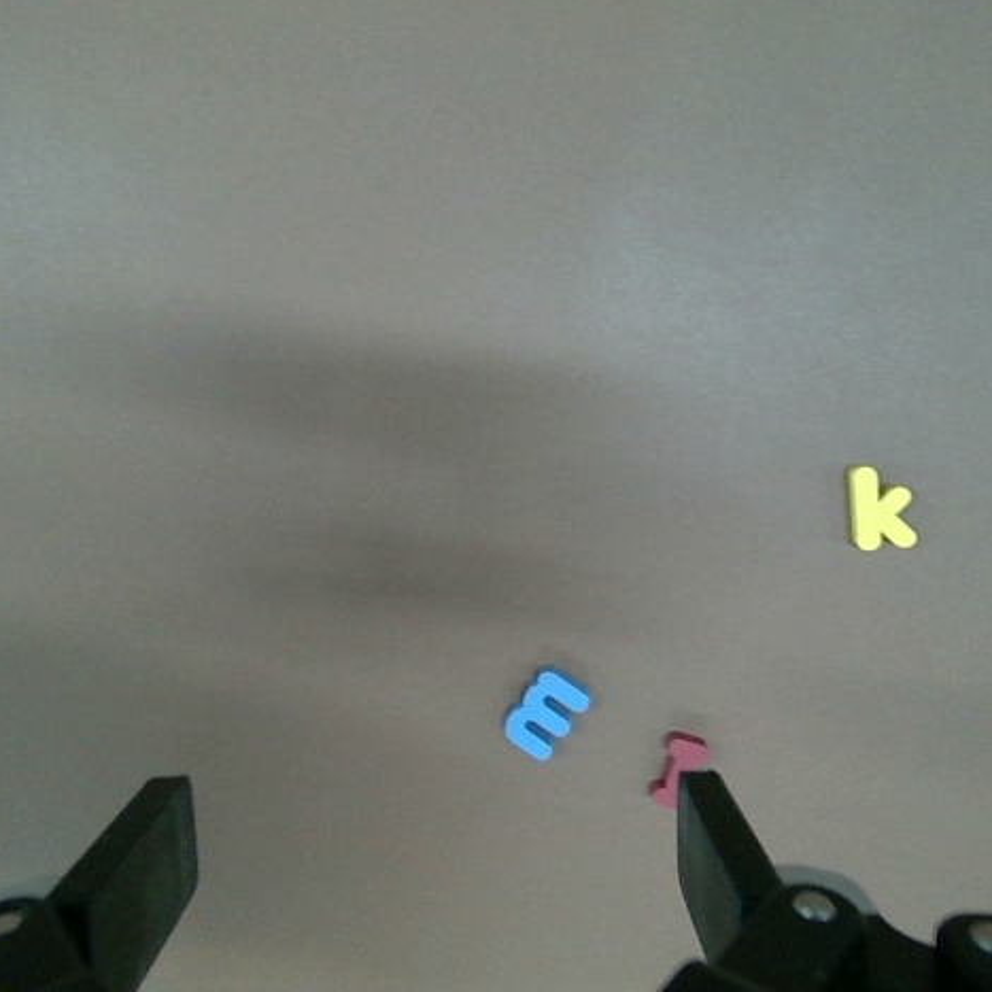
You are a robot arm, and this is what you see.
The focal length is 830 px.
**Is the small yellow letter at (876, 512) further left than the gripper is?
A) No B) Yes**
A)

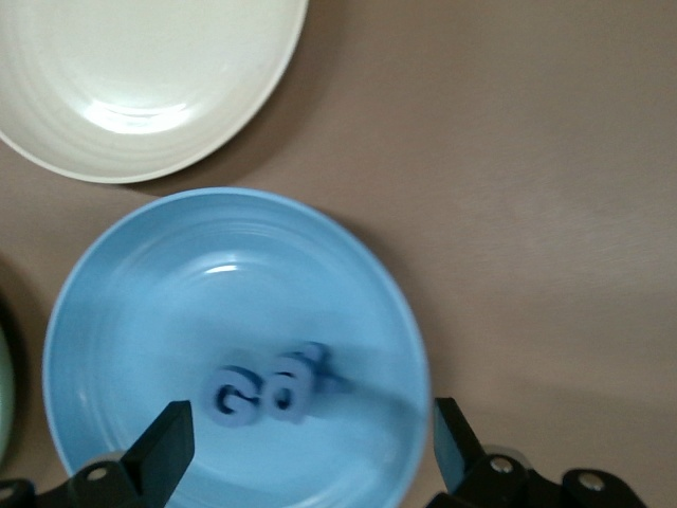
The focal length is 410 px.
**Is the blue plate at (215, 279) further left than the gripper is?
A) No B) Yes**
B)

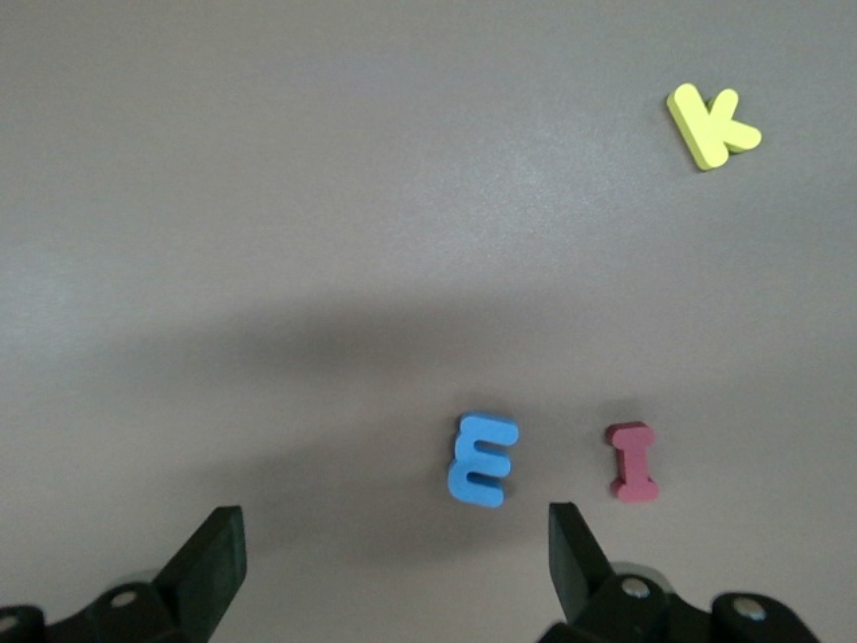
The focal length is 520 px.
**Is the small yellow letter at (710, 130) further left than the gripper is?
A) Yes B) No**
B)

